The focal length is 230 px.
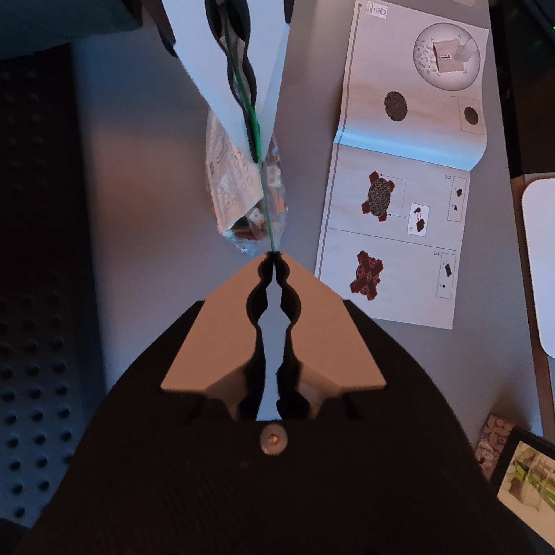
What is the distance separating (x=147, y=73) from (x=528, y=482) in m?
0.577

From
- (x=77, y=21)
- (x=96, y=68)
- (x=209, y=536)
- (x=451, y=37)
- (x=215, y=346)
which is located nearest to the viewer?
(x=209, y=536)

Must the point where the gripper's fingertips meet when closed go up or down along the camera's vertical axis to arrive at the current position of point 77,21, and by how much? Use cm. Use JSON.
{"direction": "up", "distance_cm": 20.7}

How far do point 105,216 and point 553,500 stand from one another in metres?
0.508

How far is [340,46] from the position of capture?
279 millimetres

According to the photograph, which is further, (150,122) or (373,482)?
(150,122)

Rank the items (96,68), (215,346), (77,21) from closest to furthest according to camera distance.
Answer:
(215,346), (77,21), (96,68)

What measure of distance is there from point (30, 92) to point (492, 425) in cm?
61.0

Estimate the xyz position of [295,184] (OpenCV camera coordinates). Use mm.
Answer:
(21, -108, 270)

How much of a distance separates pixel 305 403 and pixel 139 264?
23.7 cm

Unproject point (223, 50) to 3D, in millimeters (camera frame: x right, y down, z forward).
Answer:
(-28, -115, 118)

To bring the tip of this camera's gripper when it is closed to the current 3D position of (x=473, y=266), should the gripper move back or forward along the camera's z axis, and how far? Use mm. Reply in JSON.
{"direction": "forward", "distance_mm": 134}

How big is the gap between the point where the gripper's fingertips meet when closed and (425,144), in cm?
25.5

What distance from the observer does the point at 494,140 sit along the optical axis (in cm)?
29.4

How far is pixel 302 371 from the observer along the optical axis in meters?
0.070

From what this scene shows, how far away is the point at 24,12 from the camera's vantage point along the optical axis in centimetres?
18.9

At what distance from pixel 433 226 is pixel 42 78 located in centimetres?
44.5

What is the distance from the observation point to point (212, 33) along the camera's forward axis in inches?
4.54

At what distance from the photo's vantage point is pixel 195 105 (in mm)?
262

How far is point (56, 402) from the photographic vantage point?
0.221 metres

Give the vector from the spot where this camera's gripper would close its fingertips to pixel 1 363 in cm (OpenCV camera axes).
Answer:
(-25.7, 9.4, 6.5)

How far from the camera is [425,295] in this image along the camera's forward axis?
0.280 m

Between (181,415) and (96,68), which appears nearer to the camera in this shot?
(181,415)

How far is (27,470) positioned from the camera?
8.52 inches

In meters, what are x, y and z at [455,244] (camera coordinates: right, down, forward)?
(0.218, -0.040, 0.285)

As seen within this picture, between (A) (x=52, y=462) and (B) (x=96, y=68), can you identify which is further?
(B) (x=96, y=68)

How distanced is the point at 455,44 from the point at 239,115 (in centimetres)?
35.5
